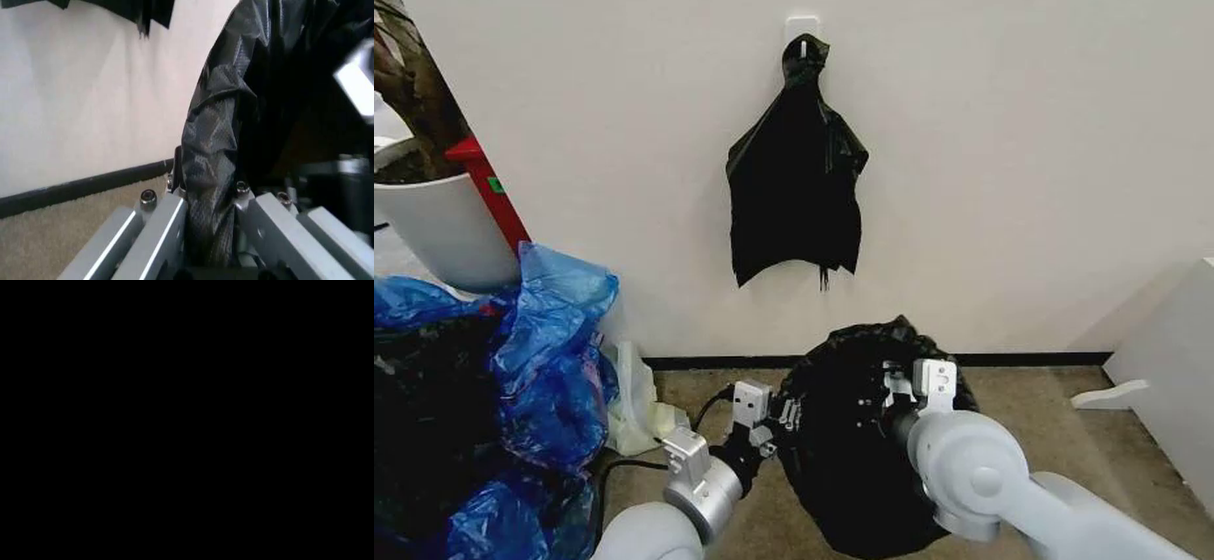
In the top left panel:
If you measured straight from point (x=67, y=191) to point (x=19, y=198) with a ruler, what would you get?
A) 4.0 in
B) 2.4 in
-> A) 4.0 in
Point (x=182, y=215) or point (x=19, y=198): which one is farther away from the camera?
A) point (x=182, y=215)
B) point (x=19, y=198)
-> B) point (x=19, y=198)
Need to know the nearer one: point (x=115, y=104) or point (x=70, y=44).
A) point (x=115, y=104)
B) point (x=70, y=44)
-> B) point (x=70, y=44)
Camera-wise, point (x=174, y=236) or point (x=67, y=191), which is closer?
A) point (x=67, y=191)
B) point (x=174, y=236)
-> B) point (x=174, y=236)
What is the true 3D distance from point (x=105, y=113) to point (x=182, y=215)?
A) 11.0 in
B) 17.2 in
-> B) 17.2 in
Tell me the distance from the viewpoint to point (x=105, y=113).
A) 76.6 in
B) 18.4 in
C) 29.6 in
D) 47.6 in
-> B) 18.4 in
